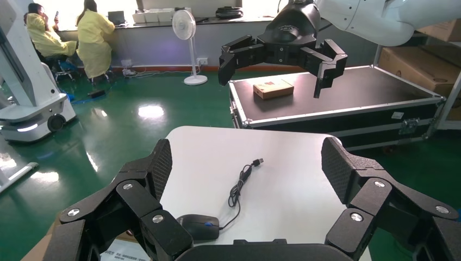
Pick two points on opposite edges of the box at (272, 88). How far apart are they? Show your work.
Actual size: about 26.1 cm
Opposite edges: (254, 92), (292, 85)
Size in pixels = sqrt((292 - 254)^2 + (92 - 85)^2) = 39 px
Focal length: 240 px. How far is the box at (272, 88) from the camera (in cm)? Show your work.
Distance from the camera = focal length * actual size / size in pixels = 240 * 26.1 / 39 = 160.6 cm
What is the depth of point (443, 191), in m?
1.447
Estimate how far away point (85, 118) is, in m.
2.229
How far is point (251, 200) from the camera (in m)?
0.568
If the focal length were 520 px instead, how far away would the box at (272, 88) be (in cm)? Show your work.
Distance from the camera = focal length * actual size / size in pixels = 520 * 26.1 / 39 = 348.0 cm
